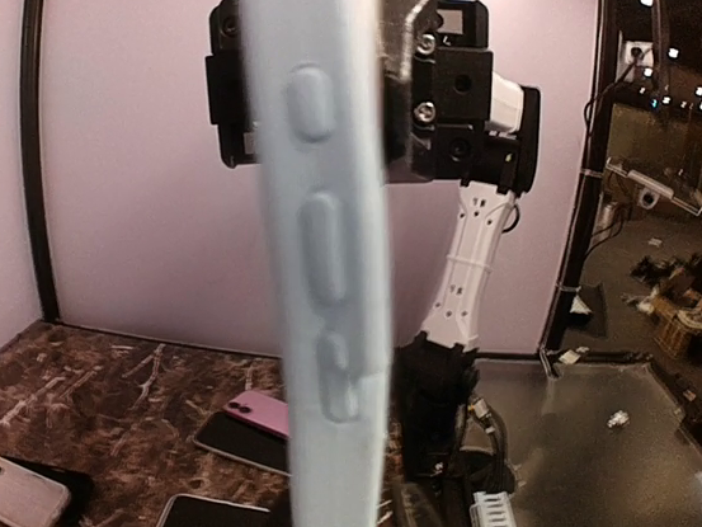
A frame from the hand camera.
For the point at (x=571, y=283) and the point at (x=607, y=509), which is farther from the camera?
point at (x=571, y=283)
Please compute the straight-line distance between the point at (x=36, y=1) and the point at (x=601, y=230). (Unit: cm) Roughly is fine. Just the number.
111
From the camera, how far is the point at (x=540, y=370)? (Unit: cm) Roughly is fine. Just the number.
73
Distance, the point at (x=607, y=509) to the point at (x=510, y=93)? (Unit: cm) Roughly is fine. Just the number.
50
